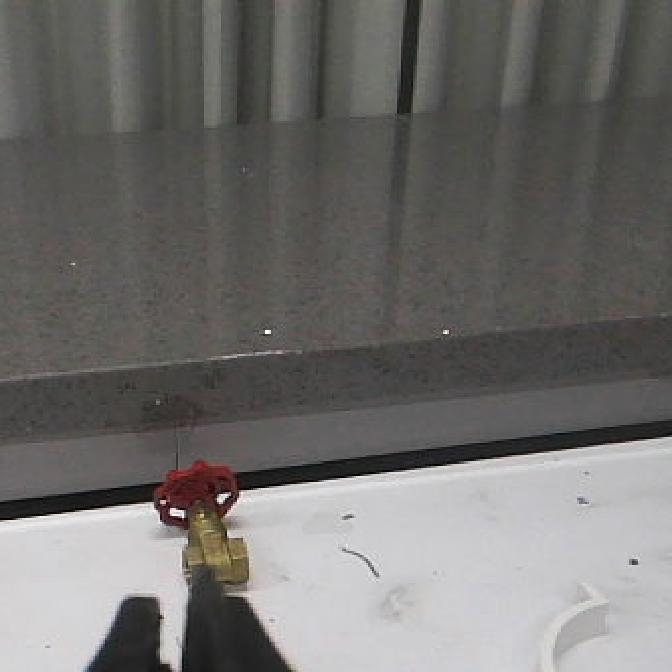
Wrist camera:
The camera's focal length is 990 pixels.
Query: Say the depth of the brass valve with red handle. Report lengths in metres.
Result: 0.583
